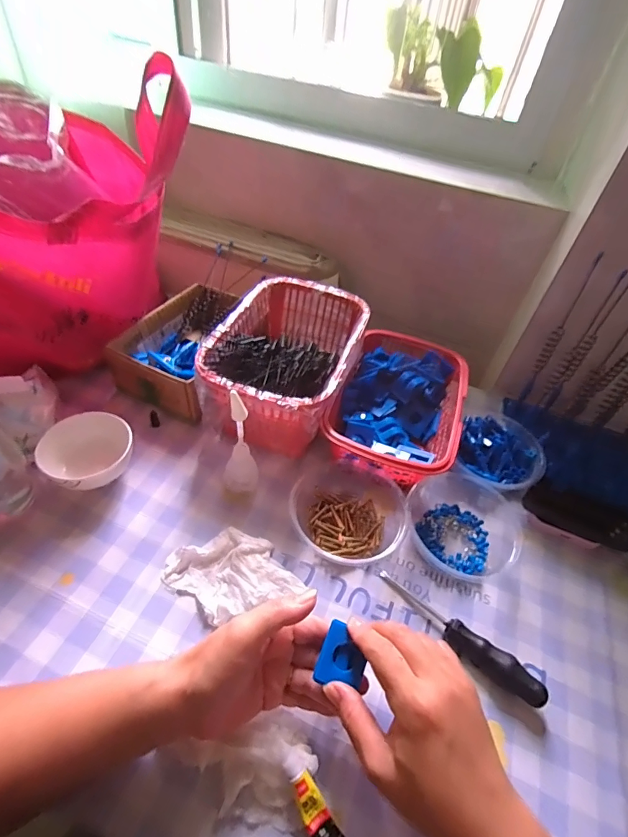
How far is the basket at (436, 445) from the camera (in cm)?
51.0
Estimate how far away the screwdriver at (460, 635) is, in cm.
37.2
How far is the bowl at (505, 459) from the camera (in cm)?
50.5
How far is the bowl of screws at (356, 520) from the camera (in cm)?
43.6
